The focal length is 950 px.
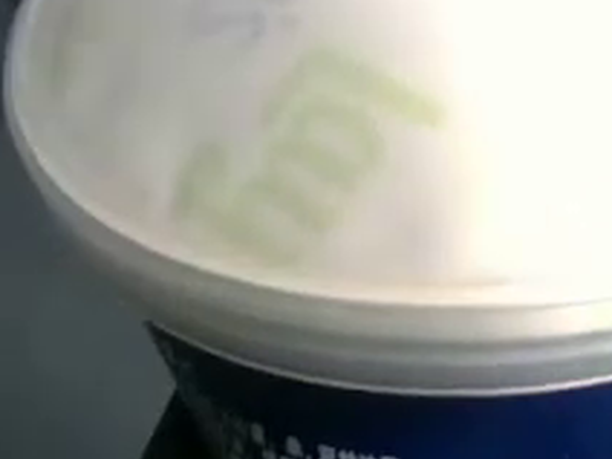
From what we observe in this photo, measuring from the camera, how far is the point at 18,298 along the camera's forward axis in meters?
0.329

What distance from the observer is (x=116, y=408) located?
0.298 meters

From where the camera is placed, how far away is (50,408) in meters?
0.297

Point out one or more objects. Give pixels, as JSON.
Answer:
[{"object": "can", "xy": [420, 157]}]

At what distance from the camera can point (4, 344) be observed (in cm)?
31.4
